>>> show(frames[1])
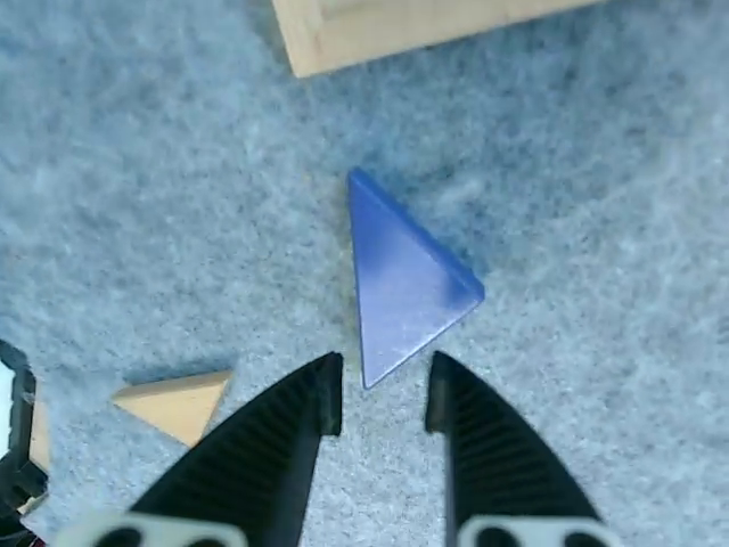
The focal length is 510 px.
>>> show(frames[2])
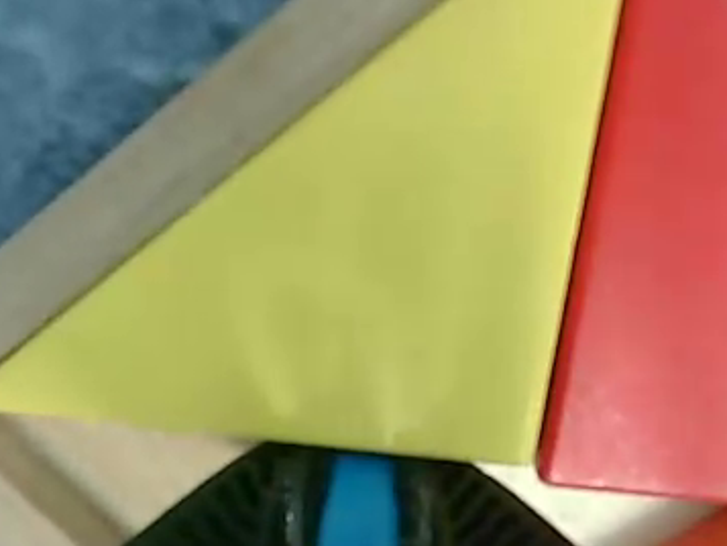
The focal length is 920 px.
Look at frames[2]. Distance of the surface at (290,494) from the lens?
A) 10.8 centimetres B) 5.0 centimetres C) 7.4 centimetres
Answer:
A) 10.8 centimetres
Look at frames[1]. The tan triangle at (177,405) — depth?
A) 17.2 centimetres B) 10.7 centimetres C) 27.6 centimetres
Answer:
A) 17.2 centimetres
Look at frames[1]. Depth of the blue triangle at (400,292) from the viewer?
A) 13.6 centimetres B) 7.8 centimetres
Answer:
A) 13.6 centimetres
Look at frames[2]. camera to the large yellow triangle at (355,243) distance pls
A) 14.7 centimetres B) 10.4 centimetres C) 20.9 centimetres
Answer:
B) 10.4 centimetres
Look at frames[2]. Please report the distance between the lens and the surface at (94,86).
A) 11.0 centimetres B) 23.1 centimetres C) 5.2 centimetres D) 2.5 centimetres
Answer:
A) 11.0 centimetres
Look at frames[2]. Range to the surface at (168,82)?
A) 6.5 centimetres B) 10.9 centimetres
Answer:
B) 10.9 centimetres
